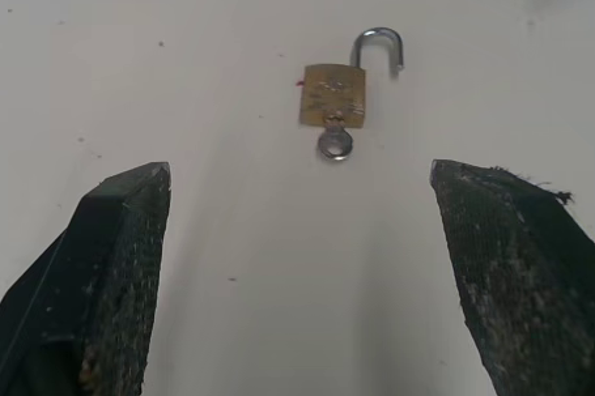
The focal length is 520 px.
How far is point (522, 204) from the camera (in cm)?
7.4
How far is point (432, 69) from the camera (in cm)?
20.4
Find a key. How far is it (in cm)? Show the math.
Position in the image: (332, 141)
Endpoints: (318, 143), (352, 143)
Size in the image = 352 - 318 = 34 px
True size ≈ 1.2 cm
Depth = focal length * true size / size in the image = 520 * 1.2 / 34 = 18.4 cm
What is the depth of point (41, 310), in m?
0.061
